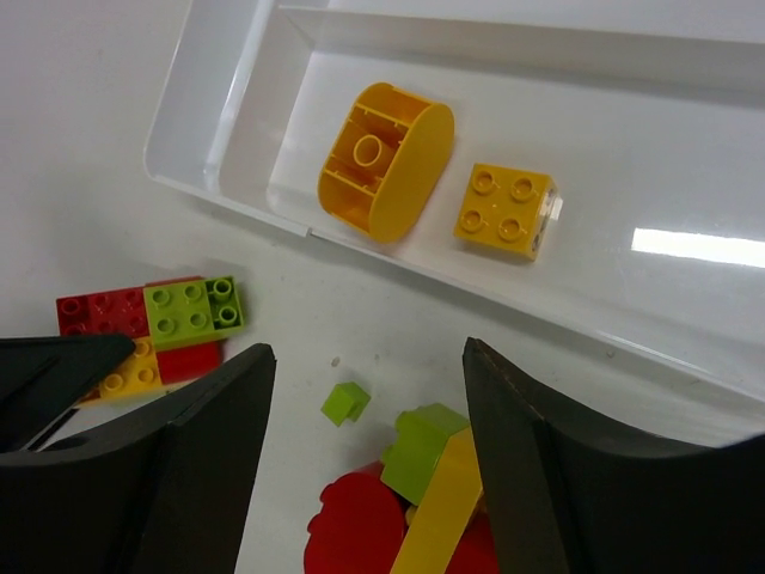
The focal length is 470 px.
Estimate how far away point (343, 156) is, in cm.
20.0
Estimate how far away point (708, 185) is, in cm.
17.1
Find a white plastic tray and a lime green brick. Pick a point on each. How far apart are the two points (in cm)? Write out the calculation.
White plastic tray: at (641, 110), depth ≈ 18.3 cm
Lime green brick: at (426, 427), depth ≈ 18.4 cm
Offset in the image plane ≈ 15.0 cm
Depth offset = 18.4 - 18.3 = 0.1 cm
Straight-line distance = sqrt(offset in the image plane^2 + depth offset^2) = sqrt(15.0^2 + 0.1^2) = 15.0 cm
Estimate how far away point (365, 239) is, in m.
0.24
